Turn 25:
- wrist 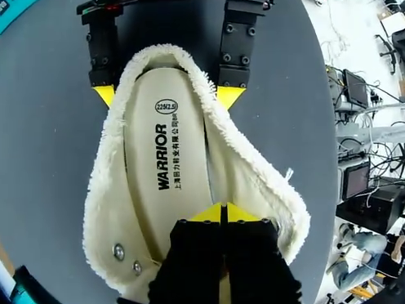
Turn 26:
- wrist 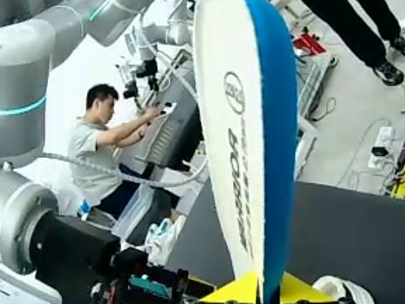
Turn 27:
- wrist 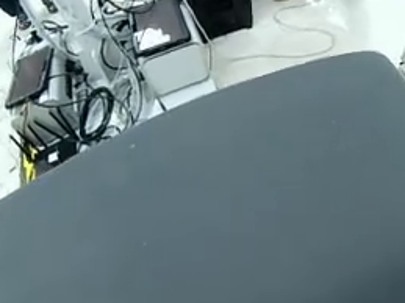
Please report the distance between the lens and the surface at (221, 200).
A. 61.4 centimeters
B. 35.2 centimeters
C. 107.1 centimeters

B

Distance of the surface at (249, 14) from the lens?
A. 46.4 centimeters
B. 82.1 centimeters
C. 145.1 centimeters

C

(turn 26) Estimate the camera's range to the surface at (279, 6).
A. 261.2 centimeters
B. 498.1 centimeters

A

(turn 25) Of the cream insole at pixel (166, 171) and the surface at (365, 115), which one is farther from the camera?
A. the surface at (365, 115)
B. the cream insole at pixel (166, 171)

A

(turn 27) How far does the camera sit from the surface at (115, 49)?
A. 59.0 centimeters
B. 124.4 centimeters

B

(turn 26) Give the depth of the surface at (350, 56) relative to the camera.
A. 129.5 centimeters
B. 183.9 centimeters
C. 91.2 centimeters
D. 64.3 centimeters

B

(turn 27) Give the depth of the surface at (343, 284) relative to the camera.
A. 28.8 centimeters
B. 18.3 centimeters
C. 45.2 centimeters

A

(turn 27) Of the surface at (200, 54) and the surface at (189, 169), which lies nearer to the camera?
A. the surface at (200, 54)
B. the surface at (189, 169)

B

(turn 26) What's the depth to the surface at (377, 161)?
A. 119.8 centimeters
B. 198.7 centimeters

A

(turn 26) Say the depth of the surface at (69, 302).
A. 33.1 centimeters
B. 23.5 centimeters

B

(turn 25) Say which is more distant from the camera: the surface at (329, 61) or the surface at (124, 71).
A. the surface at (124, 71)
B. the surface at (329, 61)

B

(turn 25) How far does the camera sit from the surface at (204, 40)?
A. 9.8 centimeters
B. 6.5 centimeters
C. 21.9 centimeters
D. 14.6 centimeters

D

